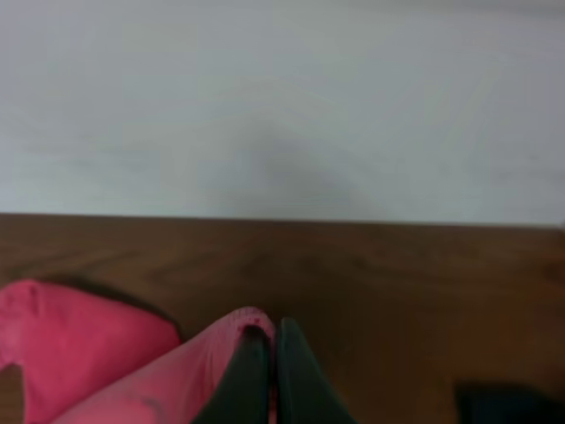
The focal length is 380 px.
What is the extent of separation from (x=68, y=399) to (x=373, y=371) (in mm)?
369

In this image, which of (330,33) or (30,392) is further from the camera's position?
(30,392)

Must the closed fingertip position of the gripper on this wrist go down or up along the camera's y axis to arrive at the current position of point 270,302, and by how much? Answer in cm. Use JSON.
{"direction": "down", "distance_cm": 9.3}

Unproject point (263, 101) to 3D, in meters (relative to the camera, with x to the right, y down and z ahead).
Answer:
(-0.023, -0.131, 0.452)

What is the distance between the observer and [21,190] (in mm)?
545

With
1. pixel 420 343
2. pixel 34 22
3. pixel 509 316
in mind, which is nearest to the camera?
pixel 34 22

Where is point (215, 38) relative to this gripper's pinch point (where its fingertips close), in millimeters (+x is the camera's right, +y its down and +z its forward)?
(-65, -212, 292)

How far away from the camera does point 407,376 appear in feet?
1.643

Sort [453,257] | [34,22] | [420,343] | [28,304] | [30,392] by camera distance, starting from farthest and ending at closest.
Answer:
1. [453,257]
2. [420,343]
3. [28,304]
4. [30,392]
5. [34,22]

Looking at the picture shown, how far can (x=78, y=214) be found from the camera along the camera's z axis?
0.595 m

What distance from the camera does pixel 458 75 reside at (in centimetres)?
44.3

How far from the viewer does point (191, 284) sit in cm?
54.5

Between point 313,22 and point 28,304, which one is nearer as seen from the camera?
point 313,22

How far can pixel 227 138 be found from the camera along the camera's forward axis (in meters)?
0.492

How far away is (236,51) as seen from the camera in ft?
1.312

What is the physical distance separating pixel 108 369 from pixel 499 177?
59.8 centimetres

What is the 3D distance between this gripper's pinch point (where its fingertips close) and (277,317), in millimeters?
450

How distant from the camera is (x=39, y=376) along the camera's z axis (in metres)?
0.431

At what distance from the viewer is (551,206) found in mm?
648

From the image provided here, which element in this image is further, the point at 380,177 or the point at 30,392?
the point at 380,177

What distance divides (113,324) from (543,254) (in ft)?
2.228

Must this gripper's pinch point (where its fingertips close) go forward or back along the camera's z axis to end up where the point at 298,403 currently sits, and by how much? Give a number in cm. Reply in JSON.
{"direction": "back", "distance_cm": 3.7}

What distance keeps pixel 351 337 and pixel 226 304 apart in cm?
17.7

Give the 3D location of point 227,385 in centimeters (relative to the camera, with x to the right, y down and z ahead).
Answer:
(-0.9, 2.9, 6.3)

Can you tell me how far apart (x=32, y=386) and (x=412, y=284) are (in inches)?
20.48

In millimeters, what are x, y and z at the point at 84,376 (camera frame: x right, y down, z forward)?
(-231, 191, 434)

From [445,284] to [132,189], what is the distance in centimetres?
49.6
